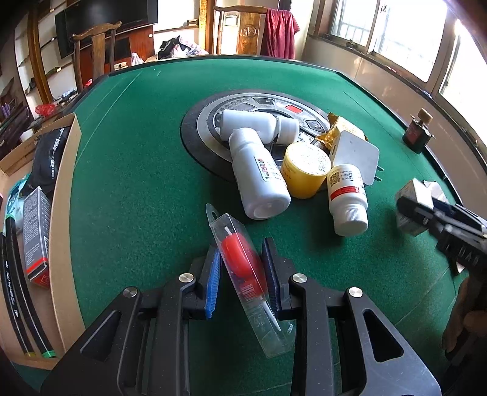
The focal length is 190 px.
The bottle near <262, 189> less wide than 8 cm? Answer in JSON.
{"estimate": true}
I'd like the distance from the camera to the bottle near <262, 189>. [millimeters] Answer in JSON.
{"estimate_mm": 125}
